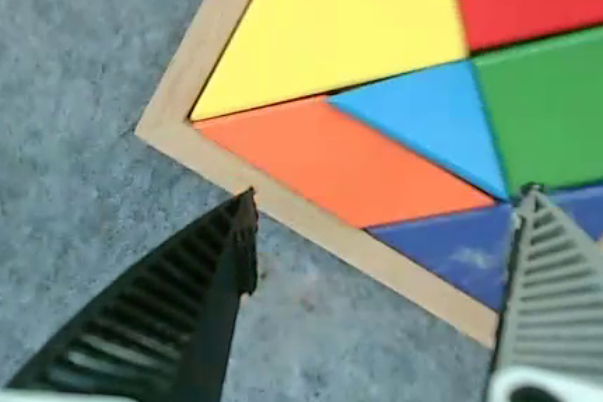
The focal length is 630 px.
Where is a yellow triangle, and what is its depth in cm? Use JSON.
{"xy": [353, 6], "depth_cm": 14.1}
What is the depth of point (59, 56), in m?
0.163
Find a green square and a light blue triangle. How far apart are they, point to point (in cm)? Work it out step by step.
Green square: pixel (564, 97), depth ~ 14.0 cm
Light blue triangle: pixel (427, 109), depth ~ 14.5 cm
Gap in the image plane ~ 2.9 cm
Depth gap = 14.5 - 14.0 = 0.5 cm
Straight-line distance = sqrt(gap in the image plane**2 + depth gap**2) = sqrt(2.9**2 + 0.5**2) = 2.9 cm
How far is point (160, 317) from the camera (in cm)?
9.4
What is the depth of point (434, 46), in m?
0.140
